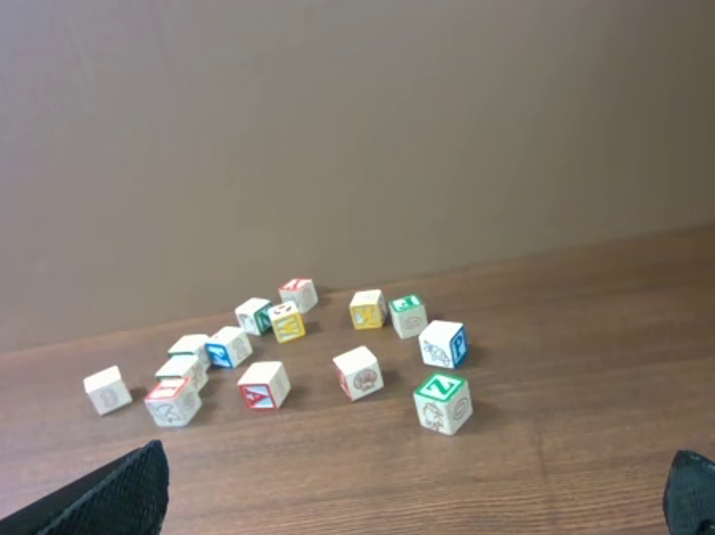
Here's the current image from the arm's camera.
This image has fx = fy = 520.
**Question:** How close are the fingertips to the baseball cube at pixel 441,395, distance-wise? [millimetres] A rough figure will do. Number only.
**Answer:** 279

